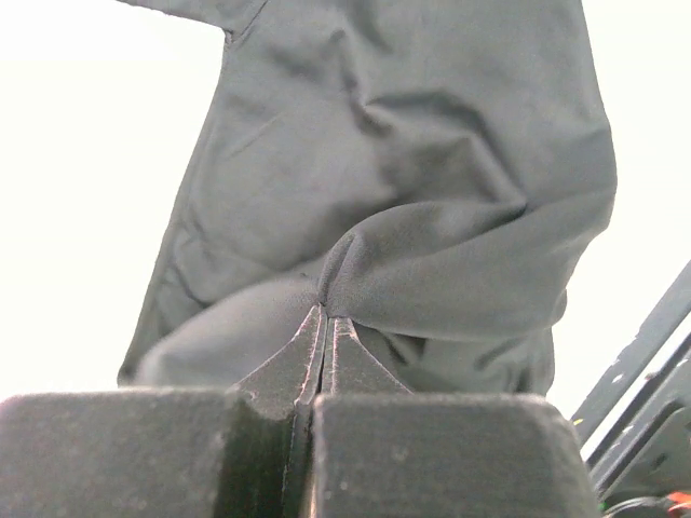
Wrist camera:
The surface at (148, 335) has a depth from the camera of 31 centimeters.
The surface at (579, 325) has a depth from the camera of 28 centimeters.
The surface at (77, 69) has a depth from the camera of 27 centimeters.
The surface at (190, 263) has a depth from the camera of 29 centimeters.
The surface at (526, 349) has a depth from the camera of 27 centimeters.
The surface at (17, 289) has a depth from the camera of 31 centimeters.
